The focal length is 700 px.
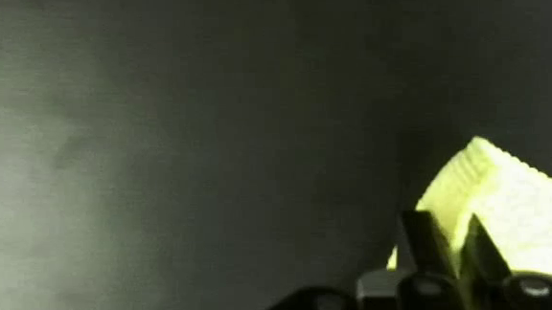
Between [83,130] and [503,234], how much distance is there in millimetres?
124

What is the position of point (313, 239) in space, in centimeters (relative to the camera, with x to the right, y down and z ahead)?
(1.1, 2.4, 20.1)

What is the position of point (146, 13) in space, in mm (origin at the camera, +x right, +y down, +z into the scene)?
(-37, -41, 205)

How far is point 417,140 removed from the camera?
0.630 feet

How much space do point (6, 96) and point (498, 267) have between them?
0.502 ft

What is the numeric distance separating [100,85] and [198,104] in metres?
0.030

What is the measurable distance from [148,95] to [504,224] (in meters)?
0.106

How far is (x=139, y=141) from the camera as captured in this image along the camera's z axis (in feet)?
0.686

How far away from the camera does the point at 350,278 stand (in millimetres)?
200

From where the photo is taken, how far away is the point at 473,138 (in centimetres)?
18.9

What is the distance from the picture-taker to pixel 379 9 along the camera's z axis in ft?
0.625

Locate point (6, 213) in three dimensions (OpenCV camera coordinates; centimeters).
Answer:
(-8.2, 1.8, 22.1)

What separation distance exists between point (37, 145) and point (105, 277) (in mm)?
45

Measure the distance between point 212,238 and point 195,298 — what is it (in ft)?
0.063

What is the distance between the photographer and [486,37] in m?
0.185

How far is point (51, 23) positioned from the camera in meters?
0.211

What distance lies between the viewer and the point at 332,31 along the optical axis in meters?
0.194

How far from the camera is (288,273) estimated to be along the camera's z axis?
0.669 feet
